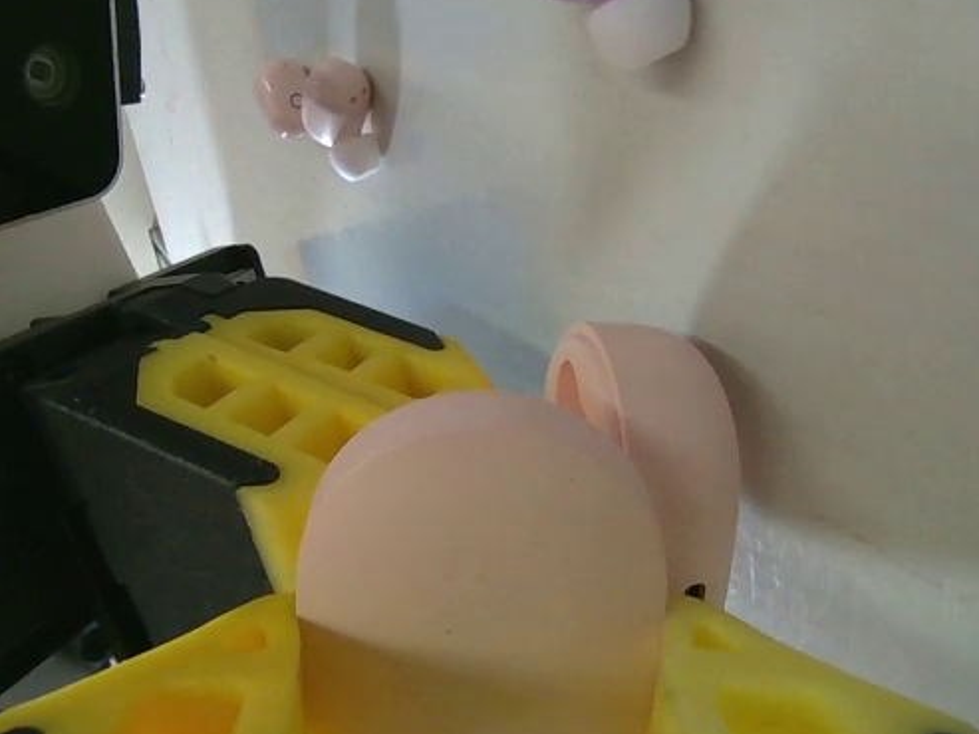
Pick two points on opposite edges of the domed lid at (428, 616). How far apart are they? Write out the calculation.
True span ≈ 3.7 cm
Edge pixels: (300, 616), (664, 616)
Span in the image = 664 - 300 = 364 px
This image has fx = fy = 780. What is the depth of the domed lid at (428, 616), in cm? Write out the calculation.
Distance = focal length * true span / span in the image = 780 * 3.7 / 364 = 7.9 cm
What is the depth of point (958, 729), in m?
0.06
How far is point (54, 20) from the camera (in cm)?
11.4
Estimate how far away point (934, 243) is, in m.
0.08
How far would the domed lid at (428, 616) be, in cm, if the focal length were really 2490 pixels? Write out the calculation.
Distance = focal length * true span / span in the image = 2490 * 3.7 / 364 = 25.3 cm
